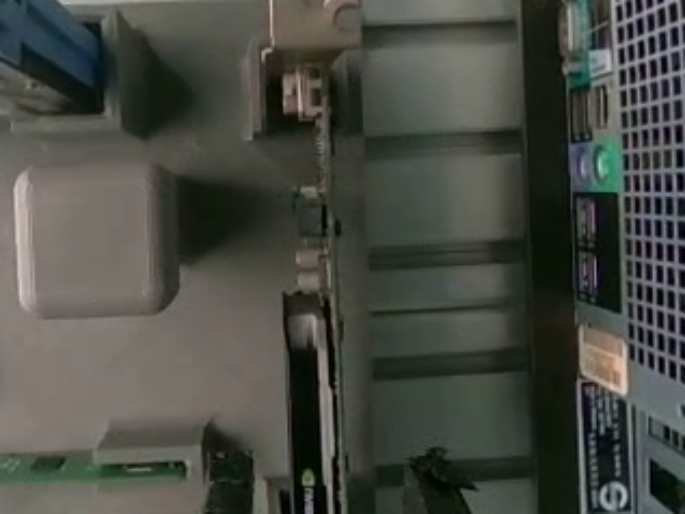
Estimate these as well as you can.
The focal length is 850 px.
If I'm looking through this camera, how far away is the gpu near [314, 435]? Approx. 0.228 m.
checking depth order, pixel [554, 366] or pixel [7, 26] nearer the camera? Pixel [7, 26].
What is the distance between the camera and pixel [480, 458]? Approx. 0.316 m.
